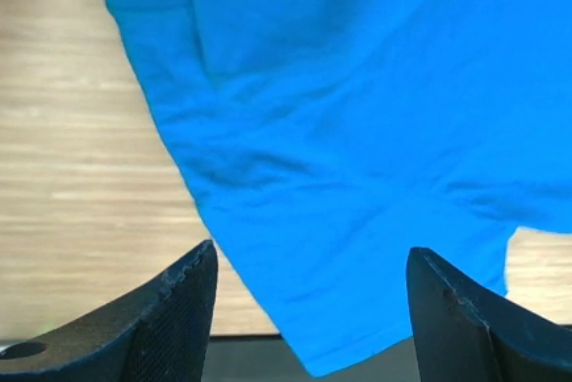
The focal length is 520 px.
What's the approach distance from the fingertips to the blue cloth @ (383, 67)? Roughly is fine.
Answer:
14 centimeters
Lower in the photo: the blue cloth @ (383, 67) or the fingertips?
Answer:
the fingertips
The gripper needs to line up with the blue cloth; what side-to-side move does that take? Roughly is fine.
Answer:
right 3 centimeters
